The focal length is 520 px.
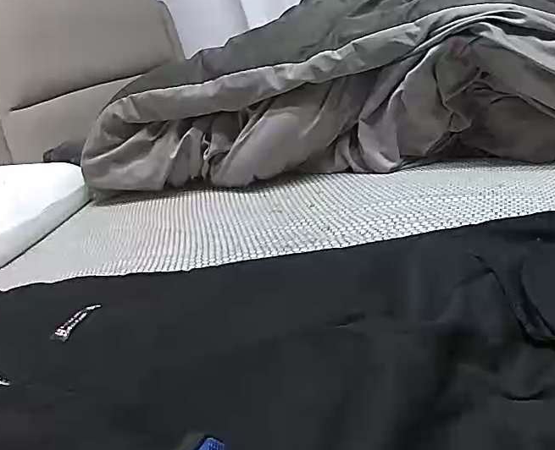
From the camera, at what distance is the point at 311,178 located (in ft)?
2.940

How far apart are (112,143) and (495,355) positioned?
90.5cm

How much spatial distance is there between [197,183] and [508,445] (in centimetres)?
86.6

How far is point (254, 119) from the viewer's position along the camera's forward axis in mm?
903

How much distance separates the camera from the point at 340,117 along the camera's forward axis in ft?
2.861

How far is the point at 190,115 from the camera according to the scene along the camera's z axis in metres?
0.904

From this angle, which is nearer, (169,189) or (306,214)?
(306,214)

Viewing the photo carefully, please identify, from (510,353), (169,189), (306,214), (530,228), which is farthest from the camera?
(169,189)

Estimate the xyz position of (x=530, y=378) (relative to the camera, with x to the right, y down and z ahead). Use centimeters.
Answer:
(14.2, 8.7, 26.3)

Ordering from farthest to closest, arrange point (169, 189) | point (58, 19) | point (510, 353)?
point (58, 19) > point (169, 189) > point (510, 353)

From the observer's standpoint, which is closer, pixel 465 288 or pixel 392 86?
pixel 465 288

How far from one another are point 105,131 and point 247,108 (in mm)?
319

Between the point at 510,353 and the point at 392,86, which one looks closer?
the point at 510,353

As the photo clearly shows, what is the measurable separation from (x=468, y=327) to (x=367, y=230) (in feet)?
1.049

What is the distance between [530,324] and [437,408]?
10.8 cm

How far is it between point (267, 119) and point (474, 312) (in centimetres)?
61.7

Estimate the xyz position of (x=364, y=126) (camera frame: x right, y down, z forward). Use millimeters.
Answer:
(141, -166, 863)

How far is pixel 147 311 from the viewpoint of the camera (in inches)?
20.29

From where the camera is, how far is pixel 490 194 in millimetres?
654

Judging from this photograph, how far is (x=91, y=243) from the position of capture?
0.836 metres

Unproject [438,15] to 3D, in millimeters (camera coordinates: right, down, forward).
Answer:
(227, -329, 738)

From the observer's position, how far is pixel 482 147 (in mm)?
820

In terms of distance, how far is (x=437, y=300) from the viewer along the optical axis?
0.382 m
